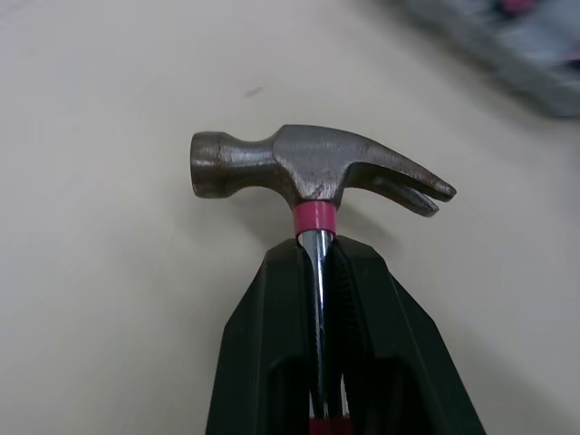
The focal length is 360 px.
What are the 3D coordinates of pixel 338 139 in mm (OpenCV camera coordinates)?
(14, -22, 103)

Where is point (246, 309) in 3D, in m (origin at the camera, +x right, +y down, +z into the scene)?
(-0.009, 0.018, 0.070)

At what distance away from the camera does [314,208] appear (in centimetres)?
9.6

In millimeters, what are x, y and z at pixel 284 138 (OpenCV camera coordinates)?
(-2, -23, 103)

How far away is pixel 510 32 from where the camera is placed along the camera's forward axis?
0.135m

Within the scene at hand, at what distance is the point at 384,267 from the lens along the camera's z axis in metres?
0.074

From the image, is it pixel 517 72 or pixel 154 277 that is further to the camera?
pixel 517 72

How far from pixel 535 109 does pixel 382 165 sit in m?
0.084

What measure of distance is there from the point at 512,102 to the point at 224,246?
0.126 m

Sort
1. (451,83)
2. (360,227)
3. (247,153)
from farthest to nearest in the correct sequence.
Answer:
(451,83), (360,227), (247,153)

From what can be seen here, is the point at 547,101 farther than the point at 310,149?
Yes

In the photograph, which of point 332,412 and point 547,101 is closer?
point 332,412

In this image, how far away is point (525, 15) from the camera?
0.455ft

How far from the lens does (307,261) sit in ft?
0.297

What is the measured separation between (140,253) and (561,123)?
163 mm

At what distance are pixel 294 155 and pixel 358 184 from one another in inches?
0.87

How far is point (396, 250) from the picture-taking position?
0.399ft

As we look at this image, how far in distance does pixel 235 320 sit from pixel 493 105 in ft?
0.443

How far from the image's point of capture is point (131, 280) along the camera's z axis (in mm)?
118

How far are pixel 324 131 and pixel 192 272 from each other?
0.203ft

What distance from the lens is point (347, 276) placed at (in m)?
0.074

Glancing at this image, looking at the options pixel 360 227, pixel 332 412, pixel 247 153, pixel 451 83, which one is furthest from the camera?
pixel 451 83

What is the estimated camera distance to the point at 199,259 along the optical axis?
120mm
